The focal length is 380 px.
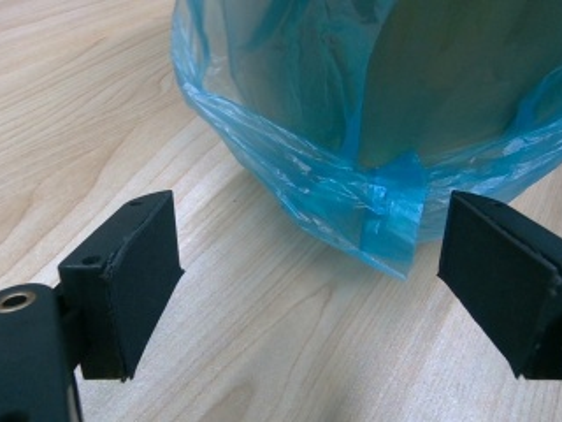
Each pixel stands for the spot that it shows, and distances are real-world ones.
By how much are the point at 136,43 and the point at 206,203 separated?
15.8 centimetres

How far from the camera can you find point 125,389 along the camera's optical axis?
0.121 m

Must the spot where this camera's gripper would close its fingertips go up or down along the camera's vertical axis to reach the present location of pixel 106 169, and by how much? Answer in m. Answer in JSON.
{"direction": "up", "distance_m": 0.027}

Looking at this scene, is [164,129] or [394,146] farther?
[164,129]

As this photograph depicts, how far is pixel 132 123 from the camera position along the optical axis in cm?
20.6

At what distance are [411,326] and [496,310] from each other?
0.062 meters

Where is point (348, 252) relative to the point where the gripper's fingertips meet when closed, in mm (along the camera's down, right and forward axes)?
(9, 18, 43)

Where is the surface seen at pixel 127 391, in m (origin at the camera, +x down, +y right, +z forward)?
(0.058, -0.049, 0.121)

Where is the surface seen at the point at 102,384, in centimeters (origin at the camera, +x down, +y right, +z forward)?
(5.6, -5.7, 12.2)

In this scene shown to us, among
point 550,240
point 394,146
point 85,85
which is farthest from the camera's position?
point 85,85

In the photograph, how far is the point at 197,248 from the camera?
158 mm

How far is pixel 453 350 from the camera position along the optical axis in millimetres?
137

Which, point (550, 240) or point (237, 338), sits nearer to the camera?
point (550, 240)

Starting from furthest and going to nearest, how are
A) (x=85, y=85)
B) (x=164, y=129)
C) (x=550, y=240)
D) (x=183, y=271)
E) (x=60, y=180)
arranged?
(x=85, y=85) → (x=164, y=129) → (x=60, y=180) → (x=183, y=271) → (x=550, y=240)

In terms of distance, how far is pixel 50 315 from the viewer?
0.063 meters

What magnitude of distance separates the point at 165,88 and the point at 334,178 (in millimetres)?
133

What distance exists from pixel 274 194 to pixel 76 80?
15.6 cm

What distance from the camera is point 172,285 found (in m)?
0.101

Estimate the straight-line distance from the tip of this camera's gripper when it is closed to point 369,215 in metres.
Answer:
0.045

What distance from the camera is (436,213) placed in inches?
6.24

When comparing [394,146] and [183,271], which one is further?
[394,146]

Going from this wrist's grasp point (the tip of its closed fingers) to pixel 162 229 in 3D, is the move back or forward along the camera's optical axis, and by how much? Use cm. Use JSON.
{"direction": "back", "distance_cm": 2.0}

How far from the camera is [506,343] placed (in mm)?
81

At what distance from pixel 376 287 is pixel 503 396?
2.16 inches

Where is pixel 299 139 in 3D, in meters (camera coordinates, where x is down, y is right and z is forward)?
(-0.028, 0.007, 0.153)

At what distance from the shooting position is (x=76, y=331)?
6.9cm

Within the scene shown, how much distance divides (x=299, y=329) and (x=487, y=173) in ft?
0.308
